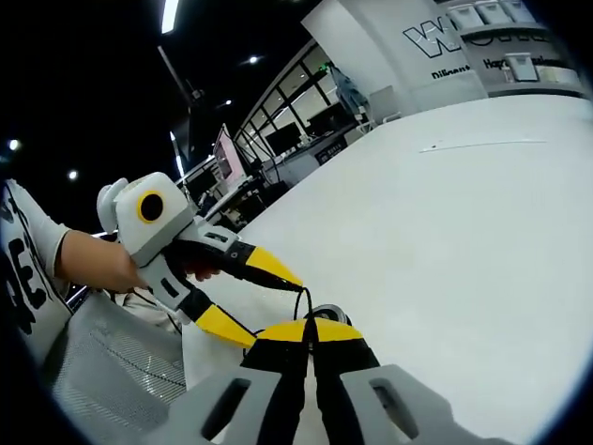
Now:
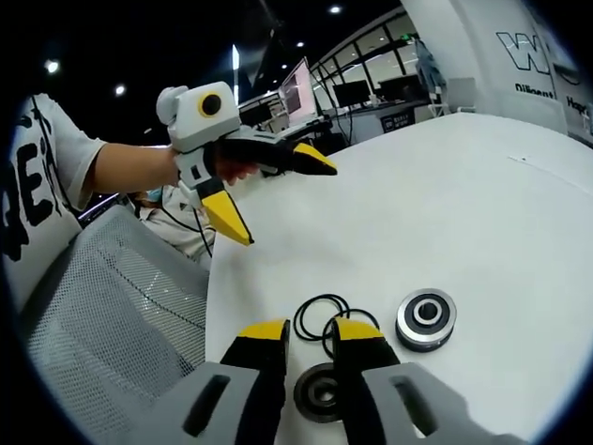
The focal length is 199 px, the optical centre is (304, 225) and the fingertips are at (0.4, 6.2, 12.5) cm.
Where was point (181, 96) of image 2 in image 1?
[118, 200]
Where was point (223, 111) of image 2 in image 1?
[166, 211]
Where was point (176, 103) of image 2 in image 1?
[115, 211]
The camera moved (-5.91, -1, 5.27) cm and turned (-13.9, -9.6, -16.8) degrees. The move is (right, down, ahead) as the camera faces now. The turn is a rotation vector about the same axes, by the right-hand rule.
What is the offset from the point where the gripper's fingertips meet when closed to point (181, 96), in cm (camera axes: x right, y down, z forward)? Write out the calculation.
Same point in image 1: (118, 200)
Lens distortion: too large to triangulate
Depth ~ 13.9 cm
Right of the camera ~ -12.3 cm
Down from the camera ~ -13.0 cm
From the fingertips = (right, down, depth) - fingertips = (-12.3, -13.0, 13.9) - (0.4, 6.2, 12.5) = (-12.7, -19.2, 1.4) cm
Between the fingers? no
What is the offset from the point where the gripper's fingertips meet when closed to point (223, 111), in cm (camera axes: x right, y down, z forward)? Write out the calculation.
Same point in image 1: (166, 211)
Lens distortion: too large to triangulate
Depth ~ 17.2 cm
Right of the camera ~ -8.5 cm
Down from the camera ~ -12.1 cm
From the fingertips = (right, down, depth) - fingertips = (-8.5, -12.1, 17.2) - (0.4, 6.2, 12.5) = (-8.9, -18.3, 4.7) cm
Between the fingers? no
